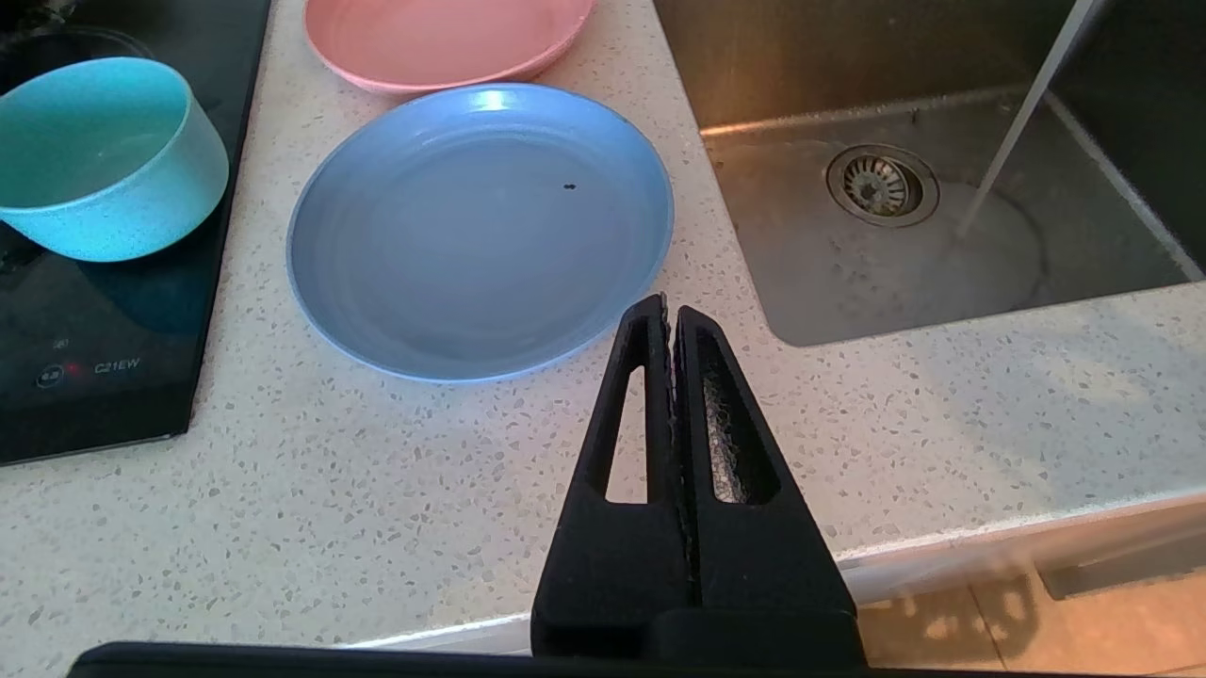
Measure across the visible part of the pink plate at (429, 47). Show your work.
True span ~ 16.7 cm
Edges: (311, 47), (570, 47)
Span in the image = 570 - 311 = 259 px
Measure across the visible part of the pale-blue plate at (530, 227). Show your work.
True span ~ 19.9 cm
Edges: (287, 258), (673, 209)
Span in the image = sqrt((673 - 287)**2 + (258 - 209)**2) = 389 px
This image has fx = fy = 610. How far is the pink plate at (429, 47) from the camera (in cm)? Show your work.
Depth = focal length * true span / span in the image = 610 * 16.7 / 259 = 39.3 cm
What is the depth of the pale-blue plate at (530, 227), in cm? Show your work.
Depth = focal length * true span / span in the image = 610 * 19.9 / 389 = 31.2 cm
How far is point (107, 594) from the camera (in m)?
0.260
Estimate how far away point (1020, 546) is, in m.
0.286
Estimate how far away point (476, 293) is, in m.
0.325
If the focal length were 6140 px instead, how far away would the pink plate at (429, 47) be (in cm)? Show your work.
Depth = focal length * true span / span in the image = 6140 * 16.7 / 259 = 395.9 cm
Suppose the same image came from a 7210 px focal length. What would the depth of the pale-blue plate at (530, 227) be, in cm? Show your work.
Depth = focal length * true span / span in the image = 7210 * 19.9 / 389 = 368.8 cm
